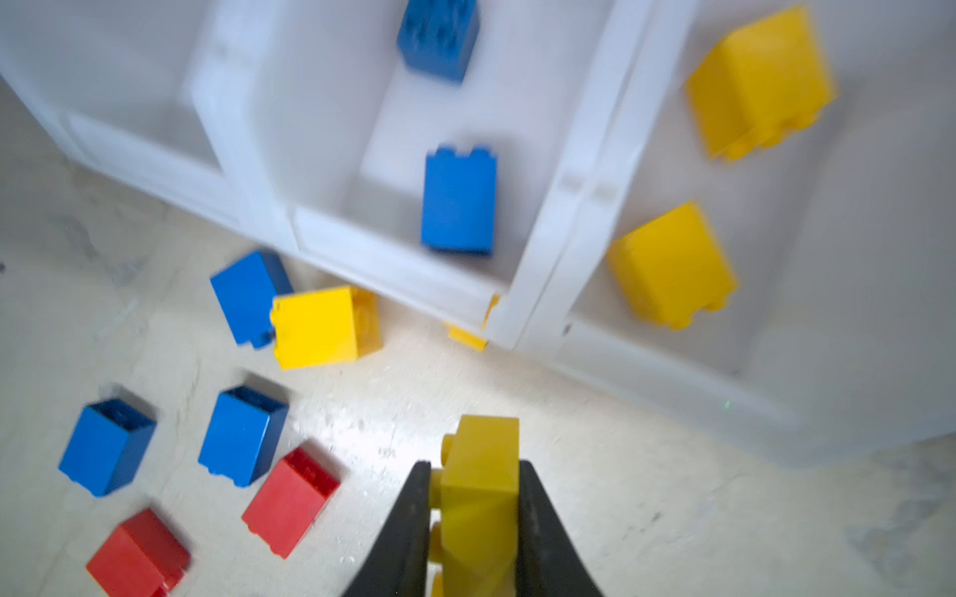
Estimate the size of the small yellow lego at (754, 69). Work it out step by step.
True size ≈ 4.6 cm
Opposite edges: (739, 29), (780, 140)
Size in the image = sqrt((780 - 739)^2 + (140 - 29)^2) = 118 px
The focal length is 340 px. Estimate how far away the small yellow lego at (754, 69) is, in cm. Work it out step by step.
Distance from the camera = focal length * true size / size in the image = 340 * 4.6 / 118 = 13.3 cm
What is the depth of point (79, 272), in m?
0.206
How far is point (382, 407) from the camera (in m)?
0.185
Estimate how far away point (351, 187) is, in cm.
18.3
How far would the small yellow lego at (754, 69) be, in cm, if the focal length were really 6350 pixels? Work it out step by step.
Distance from the camera = focal length * true size / size in the image = 6350 * 4.6 / 118 = 247.5 cm
